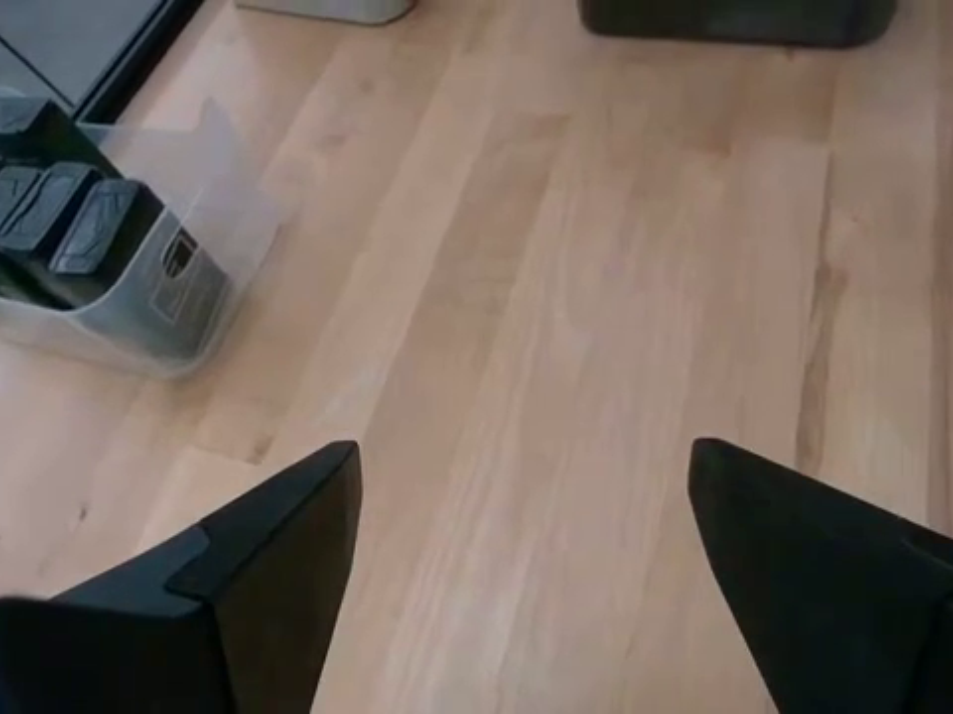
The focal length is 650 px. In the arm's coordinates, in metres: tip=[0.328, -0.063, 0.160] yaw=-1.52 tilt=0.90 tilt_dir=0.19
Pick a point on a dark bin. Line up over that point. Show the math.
Dark bin: at (816, 30)
Spot straight below the gripper: (557, 627)
Error right in the picture: about 0.166 m
Error up in the picture: about 0.299 m
Picture right, in the arm's axes = (cos(yaw), sin(yaw)) = (cos(-1.52), sin(-1.52)) = (0.051, -0.999)
Picture up, in the arm's axes = (-sin(yaw), cos(yaw)) = (0.999, 0.051)
Move = error right * picture right + error up * picture up = 0.166 * (0.051, -0.999) + 0.299 * (0.999, 0.051) = (0.307, -0.151) m
New position = tip + move = (0.328, -0.063) + (0.307, -0.151) = (0.635, -0.214) m
Length of the move = sqrt(0.307^2 + (-0.151)^2) = 0.342 m
Lined up before the move (within 0.02 m)? 0.342 >= 0.02, so no
